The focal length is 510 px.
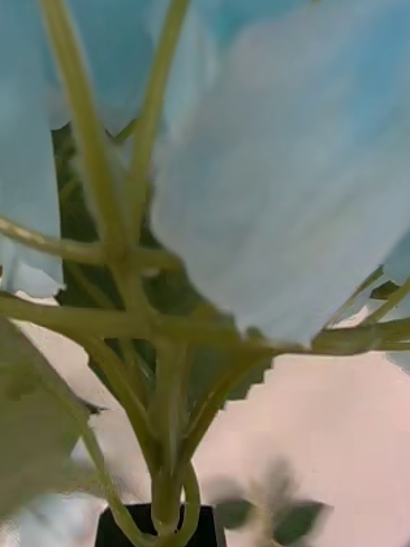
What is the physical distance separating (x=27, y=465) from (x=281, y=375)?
0.232 m

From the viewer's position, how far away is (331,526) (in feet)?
1.536

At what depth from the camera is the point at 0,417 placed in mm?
310

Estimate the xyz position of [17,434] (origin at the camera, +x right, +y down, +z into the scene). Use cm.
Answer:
(-11.8, 10.2, 31.4)

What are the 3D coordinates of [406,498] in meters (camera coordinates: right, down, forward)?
(0.186, 0.209, 0.490)

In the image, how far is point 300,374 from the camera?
1.528 feet

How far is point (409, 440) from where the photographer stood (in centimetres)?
49.4

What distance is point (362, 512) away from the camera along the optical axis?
1.566ft

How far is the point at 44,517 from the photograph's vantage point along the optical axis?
397 mm

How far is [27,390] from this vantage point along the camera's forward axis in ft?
1.061

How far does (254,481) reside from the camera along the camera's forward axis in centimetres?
45.0

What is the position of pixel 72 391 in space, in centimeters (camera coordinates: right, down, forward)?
(-10.3, 9.1, 39.0)

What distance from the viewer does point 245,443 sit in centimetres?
44.9

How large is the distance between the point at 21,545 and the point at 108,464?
90 mm
